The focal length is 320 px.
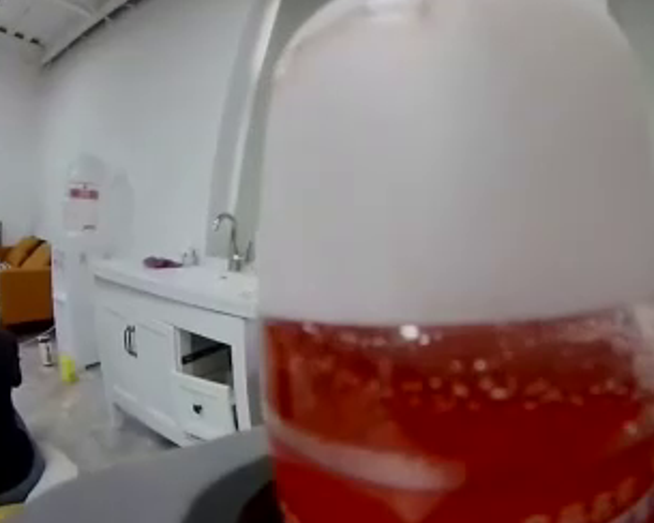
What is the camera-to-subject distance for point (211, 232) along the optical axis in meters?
1.722

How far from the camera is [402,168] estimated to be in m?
0.042

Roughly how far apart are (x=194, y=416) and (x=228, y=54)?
1.696 m

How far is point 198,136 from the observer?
1.760 metres

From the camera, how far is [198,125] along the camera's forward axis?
176.4cm

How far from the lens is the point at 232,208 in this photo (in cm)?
178.2

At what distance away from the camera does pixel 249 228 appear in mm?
1728

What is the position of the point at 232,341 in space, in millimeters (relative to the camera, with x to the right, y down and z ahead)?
(-283, 232, 999)

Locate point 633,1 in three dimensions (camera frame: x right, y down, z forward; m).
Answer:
(1.228, -1.234, 0.751)

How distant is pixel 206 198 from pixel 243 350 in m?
0.986

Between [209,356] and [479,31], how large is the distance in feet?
4.486

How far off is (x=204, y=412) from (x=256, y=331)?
1.196 ft

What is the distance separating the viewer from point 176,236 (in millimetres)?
1838

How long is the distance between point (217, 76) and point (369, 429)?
203.9 cm

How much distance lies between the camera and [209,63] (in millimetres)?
1752

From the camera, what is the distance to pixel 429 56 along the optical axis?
0.041 metres

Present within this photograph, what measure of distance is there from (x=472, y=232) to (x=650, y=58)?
1.679m

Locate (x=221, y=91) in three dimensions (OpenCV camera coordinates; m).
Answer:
(-0.595, -0.865, 1.677)
